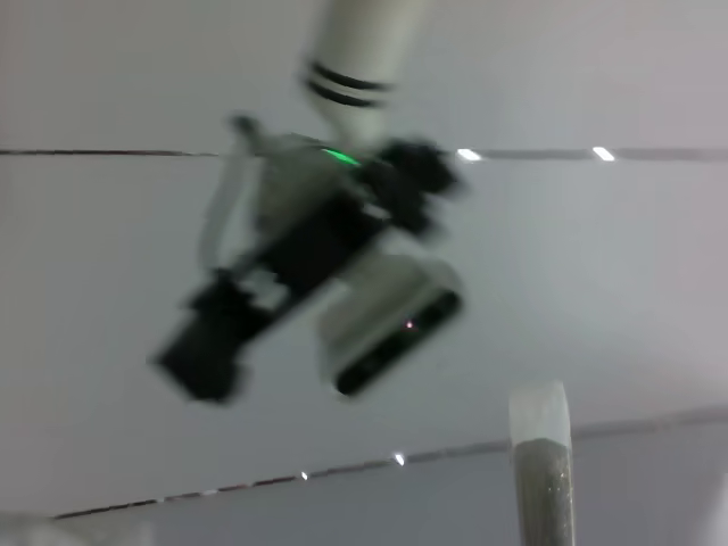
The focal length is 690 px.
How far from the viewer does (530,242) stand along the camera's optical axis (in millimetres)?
847

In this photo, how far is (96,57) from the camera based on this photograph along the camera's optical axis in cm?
67.5

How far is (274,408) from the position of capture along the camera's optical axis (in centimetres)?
81.7

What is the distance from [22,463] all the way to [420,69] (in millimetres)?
612

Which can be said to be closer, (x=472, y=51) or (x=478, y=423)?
(x=472, y=51)

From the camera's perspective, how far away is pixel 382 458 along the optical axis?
0.870 m

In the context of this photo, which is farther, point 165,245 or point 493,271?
point 493,271

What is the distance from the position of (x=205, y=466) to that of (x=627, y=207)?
1.981 feet

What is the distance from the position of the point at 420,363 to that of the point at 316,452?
0.167m

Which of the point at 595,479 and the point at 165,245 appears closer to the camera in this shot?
the point at 165,245

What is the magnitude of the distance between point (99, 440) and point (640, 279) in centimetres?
68.8

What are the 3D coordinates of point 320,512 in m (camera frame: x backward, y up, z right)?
(-0.781, -0.268, -0.058)

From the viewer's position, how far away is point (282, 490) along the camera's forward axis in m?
0.823

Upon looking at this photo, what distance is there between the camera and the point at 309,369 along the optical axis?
0.816 meters

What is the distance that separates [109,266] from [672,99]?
687mm

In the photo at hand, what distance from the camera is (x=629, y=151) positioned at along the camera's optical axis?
85.3 centimetres

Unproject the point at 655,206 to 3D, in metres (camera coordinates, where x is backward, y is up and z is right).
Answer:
(-0.879, 0.087, 0.359)

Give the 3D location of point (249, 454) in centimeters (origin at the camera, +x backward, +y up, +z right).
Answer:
(-82.2, -21.4, -14.5)

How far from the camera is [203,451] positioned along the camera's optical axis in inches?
31.72

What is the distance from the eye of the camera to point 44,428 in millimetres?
755

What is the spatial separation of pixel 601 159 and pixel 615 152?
2.1cm
